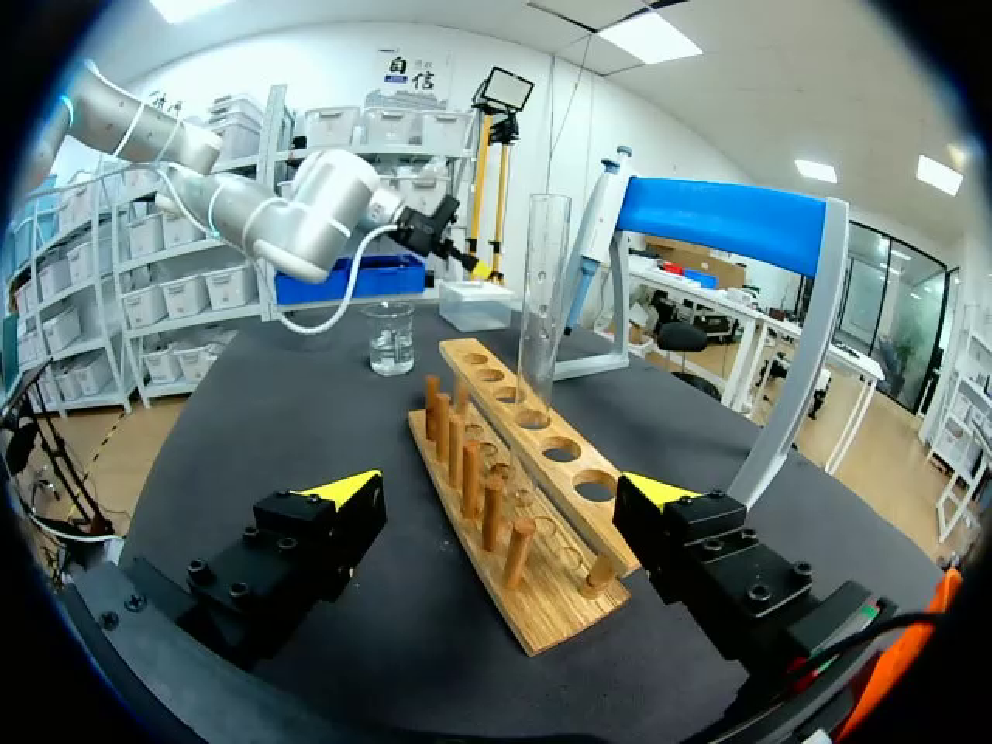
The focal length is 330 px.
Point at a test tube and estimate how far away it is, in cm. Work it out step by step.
Location: (543, 318)
Endpoints: (523, 309), (563, 313)
Size in pixels = √((563 − 523)² + (313 − 309)²) = 40 px
Physical size ≈ 2.1 cm
Distance from the camera = focal length × physical size / size in pixels = 330 × 2.1 / 40 = 17.3 cm
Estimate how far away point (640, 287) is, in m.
3.128
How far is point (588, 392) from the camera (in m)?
0.402
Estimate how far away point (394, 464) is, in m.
0.261
